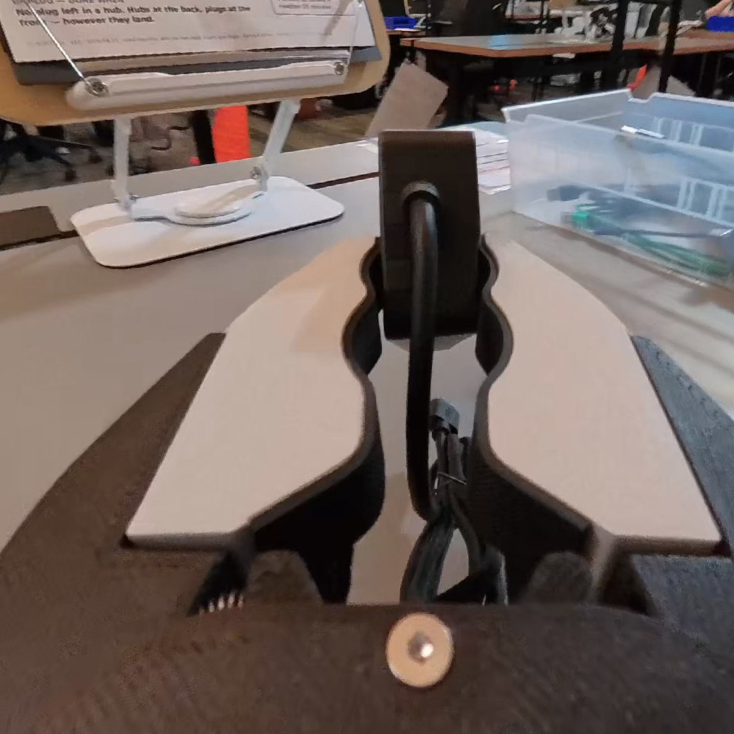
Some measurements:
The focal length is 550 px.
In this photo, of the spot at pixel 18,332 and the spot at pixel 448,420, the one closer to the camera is the spot at pixel 448,420.
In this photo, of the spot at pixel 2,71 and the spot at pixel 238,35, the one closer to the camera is the spot at pixel 2,71.
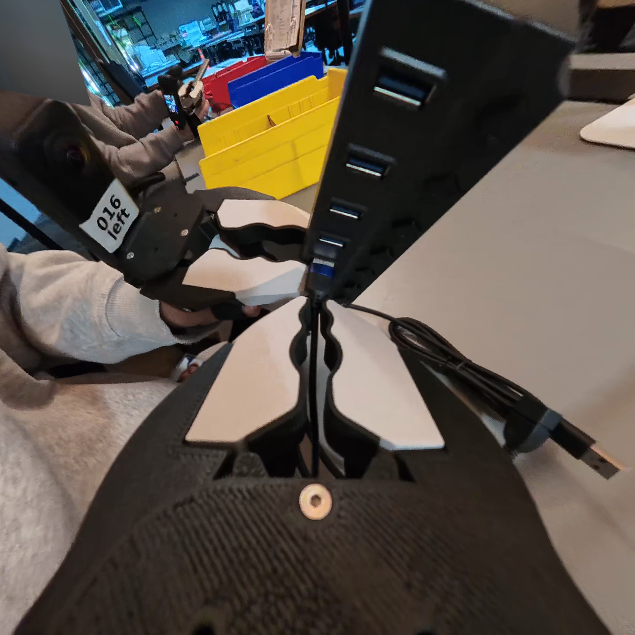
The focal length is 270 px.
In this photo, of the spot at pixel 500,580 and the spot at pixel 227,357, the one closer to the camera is the spot at pixel 500,580.
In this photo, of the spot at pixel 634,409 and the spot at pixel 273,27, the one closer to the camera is the spot at pixel 634,409.
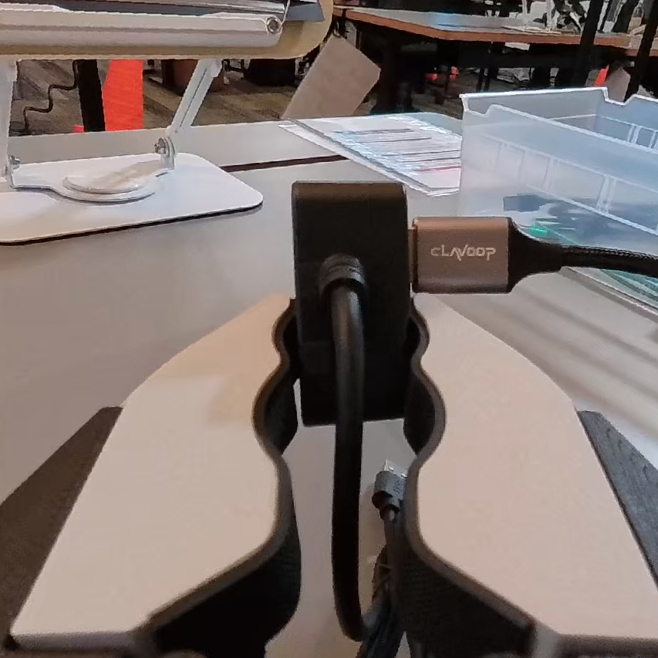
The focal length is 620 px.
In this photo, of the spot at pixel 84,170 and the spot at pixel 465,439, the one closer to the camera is the spot at pixel 465,439.
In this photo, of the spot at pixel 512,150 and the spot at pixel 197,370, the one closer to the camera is the spot at pixel 197,370.
